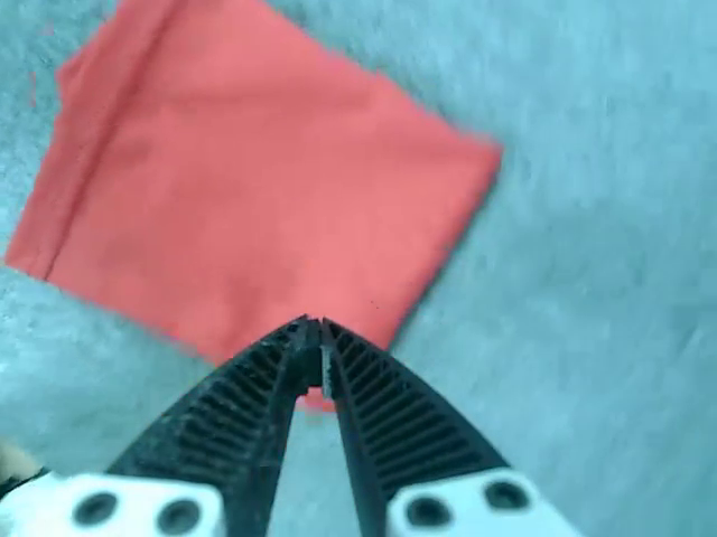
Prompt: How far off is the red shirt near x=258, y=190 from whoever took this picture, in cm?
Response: Approximately 23.4 cm.

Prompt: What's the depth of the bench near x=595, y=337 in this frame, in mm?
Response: Looks like 240 mm.

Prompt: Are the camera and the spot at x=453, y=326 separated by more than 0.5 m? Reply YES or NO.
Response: NO

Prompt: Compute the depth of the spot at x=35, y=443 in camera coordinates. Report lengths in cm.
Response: Close to 27.3 cm.

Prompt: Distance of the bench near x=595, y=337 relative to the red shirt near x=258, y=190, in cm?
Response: My estimate is 17.2 cm.

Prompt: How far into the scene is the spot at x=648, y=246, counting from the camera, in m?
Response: That's 0.229 m.

